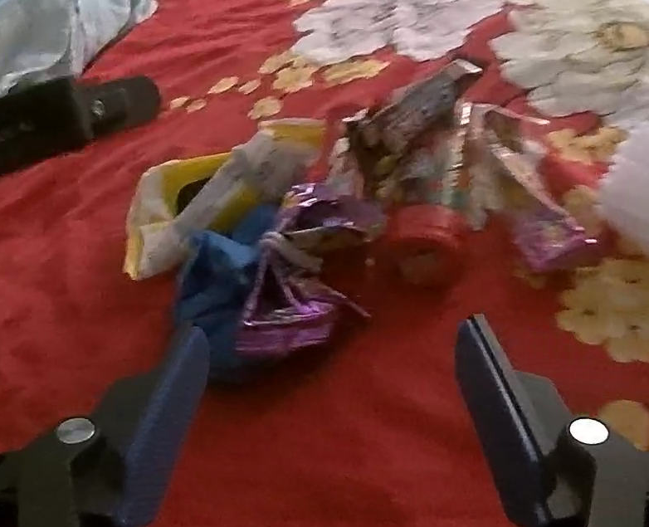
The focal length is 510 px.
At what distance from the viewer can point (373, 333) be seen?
190mm

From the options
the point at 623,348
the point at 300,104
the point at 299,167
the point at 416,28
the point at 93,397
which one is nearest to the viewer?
the point at 623,348

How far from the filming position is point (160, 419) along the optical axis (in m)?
0.085

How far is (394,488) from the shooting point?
15.0 cm

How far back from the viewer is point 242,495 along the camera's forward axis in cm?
15.8

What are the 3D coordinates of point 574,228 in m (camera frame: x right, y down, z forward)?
(0.095, -0.011, 0.178)

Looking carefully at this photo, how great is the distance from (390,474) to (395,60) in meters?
0.252

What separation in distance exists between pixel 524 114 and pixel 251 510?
227 mm

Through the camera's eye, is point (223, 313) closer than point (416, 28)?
Yes

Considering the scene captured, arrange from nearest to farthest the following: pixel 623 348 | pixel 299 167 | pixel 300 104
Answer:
pixel 623 348 → pixel 299 167 → pixel 300 104

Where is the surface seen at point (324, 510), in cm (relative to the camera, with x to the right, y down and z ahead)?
(0.0, 7.9, 14.9)

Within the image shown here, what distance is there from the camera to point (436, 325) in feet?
0.608

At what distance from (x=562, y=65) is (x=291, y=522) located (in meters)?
0.272

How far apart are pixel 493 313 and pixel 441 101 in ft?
0.310

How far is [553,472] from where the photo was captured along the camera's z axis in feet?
0.234

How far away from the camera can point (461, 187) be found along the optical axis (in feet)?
0.663

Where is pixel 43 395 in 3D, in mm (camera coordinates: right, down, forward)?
(-125, 62, 200)

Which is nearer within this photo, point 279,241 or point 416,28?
point 279,241

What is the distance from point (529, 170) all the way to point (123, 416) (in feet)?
0.617

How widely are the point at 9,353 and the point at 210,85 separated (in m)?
0.229

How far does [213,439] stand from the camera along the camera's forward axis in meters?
0.174

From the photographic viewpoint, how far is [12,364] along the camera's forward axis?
8.54 inches

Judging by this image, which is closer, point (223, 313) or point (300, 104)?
point (223, 313)
